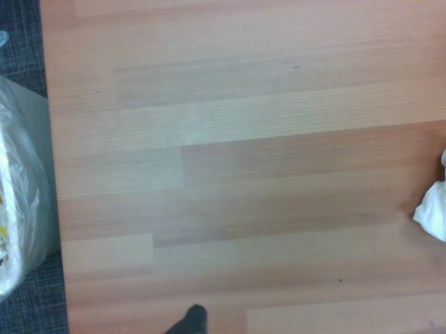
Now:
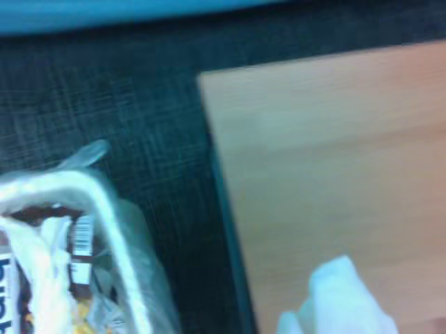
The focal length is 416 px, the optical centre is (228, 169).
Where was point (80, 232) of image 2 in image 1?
out of view
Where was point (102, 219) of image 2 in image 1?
out of view
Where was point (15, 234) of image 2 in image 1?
out of view
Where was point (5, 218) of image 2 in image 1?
out of view
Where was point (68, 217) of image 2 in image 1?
out of view
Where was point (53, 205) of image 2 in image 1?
out of view
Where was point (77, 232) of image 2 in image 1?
out of view
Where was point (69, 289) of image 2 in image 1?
out of view
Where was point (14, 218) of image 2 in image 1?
out of view
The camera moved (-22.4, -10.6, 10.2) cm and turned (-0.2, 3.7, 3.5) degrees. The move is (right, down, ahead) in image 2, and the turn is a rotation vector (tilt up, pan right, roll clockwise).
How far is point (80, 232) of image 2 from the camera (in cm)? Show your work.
In image 1: out of view, so can't triangulate
Estimated depth ≈ 43.5 cm
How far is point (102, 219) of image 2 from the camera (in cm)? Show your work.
In image 1: out of view, so can't triangulate
Estimated depth ≈ 41.6 cm
